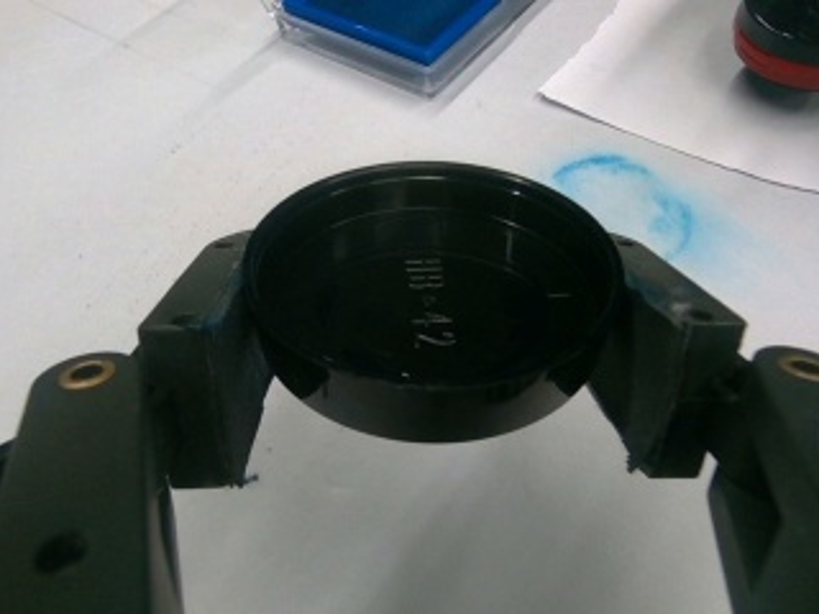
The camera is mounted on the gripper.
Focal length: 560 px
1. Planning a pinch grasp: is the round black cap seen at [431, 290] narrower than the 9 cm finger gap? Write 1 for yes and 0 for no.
1
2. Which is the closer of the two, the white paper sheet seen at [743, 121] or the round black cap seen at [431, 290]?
The round black cap
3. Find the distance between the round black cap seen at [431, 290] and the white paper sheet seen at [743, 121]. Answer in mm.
Approx. 153 mm
